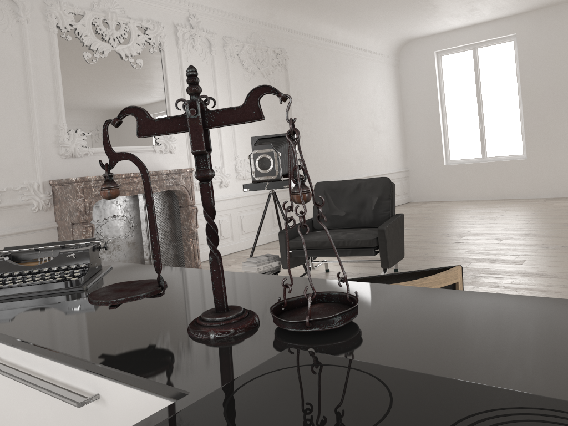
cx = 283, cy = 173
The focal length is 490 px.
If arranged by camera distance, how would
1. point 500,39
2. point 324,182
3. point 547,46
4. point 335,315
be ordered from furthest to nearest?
point 500,39
point 547,46
point 324,182
point 335,315

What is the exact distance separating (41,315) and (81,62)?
15.6 feet

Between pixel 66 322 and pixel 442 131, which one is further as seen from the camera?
pixel 442 131

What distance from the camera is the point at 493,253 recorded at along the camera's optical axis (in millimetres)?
5329

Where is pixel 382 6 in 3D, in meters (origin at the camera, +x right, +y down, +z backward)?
(1.76, -2.97, -8.74)

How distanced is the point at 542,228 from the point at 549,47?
4.98m

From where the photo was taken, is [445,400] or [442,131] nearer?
[445,400]

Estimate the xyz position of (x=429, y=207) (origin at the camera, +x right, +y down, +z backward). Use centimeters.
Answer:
(307, 71, -1038)

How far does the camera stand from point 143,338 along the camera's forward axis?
88 cm

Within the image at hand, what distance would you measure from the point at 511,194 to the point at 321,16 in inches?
219

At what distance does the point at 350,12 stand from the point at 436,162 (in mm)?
4345

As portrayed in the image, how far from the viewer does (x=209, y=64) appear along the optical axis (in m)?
6.82

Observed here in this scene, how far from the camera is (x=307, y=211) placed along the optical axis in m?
8.40

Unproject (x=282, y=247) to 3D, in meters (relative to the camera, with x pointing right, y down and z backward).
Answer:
(-0.02, 0.66, -4.38)

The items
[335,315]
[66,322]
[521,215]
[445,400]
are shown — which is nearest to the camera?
[445,400]

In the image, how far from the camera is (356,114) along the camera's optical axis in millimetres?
10029

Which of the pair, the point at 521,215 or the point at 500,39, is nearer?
the point at 521,215

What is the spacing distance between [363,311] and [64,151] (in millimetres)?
4805

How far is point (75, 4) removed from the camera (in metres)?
5.29

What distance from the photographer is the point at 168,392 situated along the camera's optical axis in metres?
0.67

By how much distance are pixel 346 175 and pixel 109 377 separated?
891cm

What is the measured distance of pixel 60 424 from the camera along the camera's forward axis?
0.86 m

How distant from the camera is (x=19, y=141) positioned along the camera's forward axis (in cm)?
474
